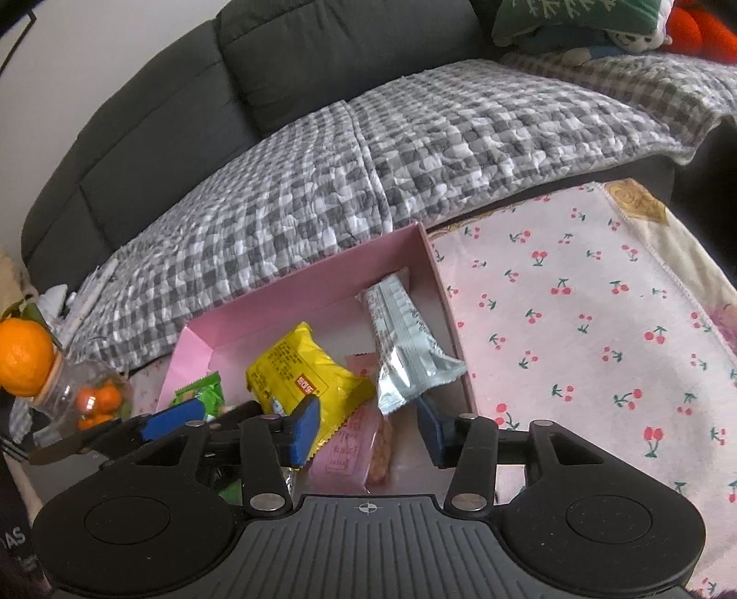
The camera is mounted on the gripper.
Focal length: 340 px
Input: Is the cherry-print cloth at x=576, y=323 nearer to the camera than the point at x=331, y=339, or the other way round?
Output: the cherry-print cloth at x=576, y=323
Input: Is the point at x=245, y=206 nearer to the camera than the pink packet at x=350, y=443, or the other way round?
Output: the pink packet at x=350, y=443
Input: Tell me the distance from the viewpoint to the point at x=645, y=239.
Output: 0.197 metres
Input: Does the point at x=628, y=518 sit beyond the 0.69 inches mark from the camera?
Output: yep
